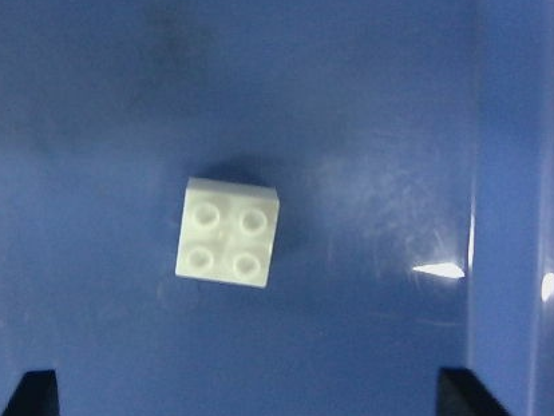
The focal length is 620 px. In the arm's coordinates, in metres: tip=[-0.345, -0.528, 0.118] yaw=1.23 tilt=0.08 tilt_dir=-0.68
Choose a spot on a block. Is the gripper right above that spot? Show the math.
Block: pixel (229, 221)
Going straight down, the gripper lands at: (238, 259)
Gap right in the image ≈ -0.003 m
Gap up in the image ≈ 0.015 m
Image right, in the arm's axes = (cos(yaw), sin(yaw)) = (cos(1.23), sin(1.23)) = (0.334, 0.942)
Image up, in the arm's axes = (-sin(yaw), cos(yaw)) = (-0.942, 0.334)
Move = gap right · image right + gap up · image up = -0.003 · (0.334, 0.942) + 0.015 · (-0.942, 0.334) = (-0.015, 0.002) m
New position = tip + move = (-0.345, -0.528) + (-0.015, 0.002) = (-0.360, -0.526) m
Distance to move = √((-0.015)² + 0.002²) = 0.015 m
Lined up (within 0.02 m)? 0.015 < 0.02, so yes
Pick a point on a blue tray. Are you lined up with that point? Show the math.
Blue tray: pixel (32, 30)
Going straight down, the gripper lands at: (238, 259)
Gap right in the image ≈ -0.086 m
Gap up in the image ≈ 0.092 m
Image right, in the arm's axes = (cos(yaw), sin(yaw)) = (cos(1.23), sin(1.23)) = (0.334, 0.942)
Image up, in the arm's axes = (-sin(yaw), cos(yaw)) = (-0.942, 0.334)
Move = gap right · image right + gap up · image up = -0.086 · (0.334, 0.942) + 0.092 · (-0.942, 0.334) = (-0.115, -0.050) m
New position = tip + move = (-0.345, -0.528) + (-0.115, -0.050) = (-0.460, -0.578) m
Distance to move = √((-0.115)² + (-0.050)²) = 0.125 m
Lined up (within 0.02 m)? 0.125 ≥ 0.02, so no
